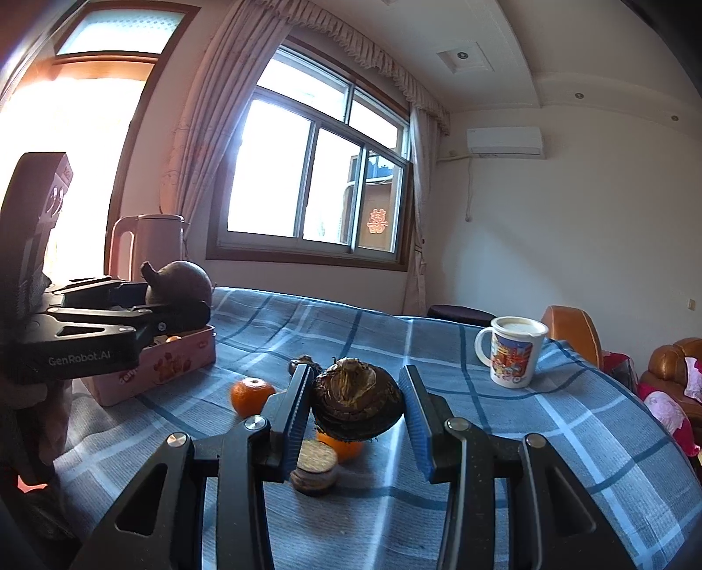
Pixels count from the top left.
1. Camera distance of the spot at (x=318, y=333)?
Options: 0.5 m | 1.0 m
0.5 m
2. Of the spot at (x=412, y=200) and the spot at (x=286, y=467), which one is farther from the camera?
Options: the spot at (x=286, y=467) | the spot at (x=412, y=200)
the spot at (x=412, y=200)
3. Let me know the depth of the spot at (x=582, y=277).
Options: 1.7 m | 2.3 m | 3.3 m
1.7 m
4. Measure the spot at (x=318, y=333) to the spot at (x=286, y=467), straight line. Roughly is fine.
0.4 m.
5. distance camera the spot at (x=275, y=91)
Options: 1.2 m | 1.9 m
1.2 m
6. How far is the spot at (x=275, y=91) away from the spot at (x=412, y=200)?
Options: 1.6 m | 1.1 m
1.6 m
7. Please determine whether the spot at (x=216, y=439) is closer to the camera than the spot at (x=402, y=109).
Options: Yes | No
Yes
